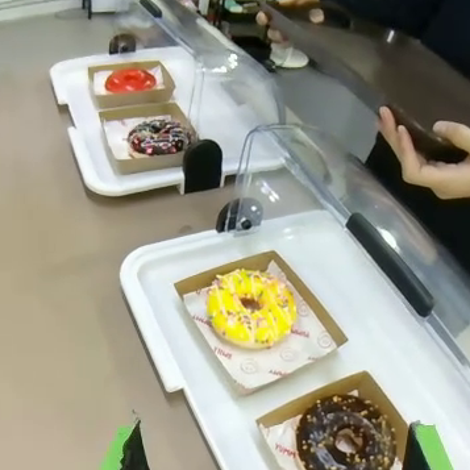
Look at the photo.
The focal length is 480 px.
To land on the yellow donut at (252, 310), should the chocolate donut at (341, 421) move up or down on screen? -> up
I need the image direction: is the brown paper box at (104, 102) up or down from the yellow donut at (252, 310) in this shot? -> up
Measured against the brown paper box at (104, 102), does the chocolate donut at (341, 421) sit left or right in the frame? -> right
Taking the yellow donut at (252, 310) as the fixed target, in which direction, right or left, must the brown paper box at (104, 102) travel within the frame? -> right
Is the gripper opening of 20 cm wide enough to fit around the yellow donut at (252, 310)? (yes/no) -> yes
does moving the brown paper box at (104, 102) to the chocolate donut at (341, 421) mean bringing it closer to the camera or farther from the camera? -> closer
